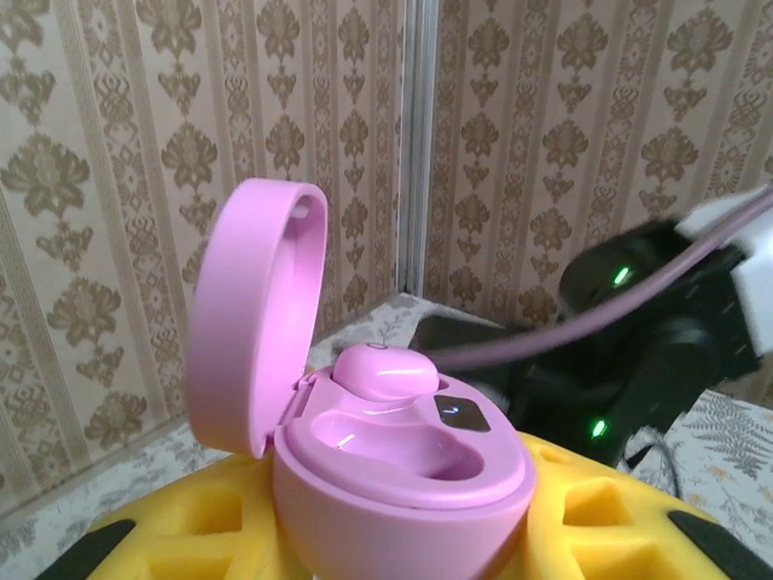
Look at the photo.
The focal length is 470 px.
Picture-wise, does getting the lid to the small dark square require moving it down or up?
down

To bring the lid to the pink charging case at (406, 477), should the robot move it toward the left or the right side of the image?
right

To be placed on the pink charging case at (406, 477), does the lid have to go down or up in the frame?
down

